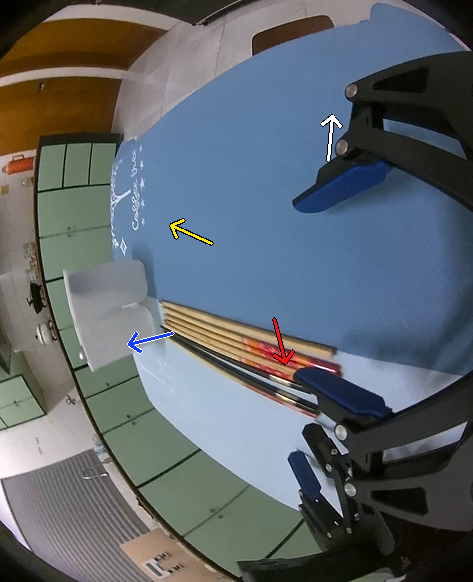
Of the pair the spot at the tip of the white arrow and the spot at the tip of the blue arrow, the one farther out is the spot at the tip of the blue arrow.
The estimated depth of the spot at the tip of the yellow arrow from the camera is 24.1 cm.
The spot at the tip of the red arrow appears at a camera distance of 17.0 cm.
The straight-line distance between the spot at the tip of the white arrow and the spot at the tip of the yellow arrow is 19.9 cm.
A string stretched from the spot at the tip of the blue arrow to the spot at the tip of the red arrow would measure 24.8 cm.
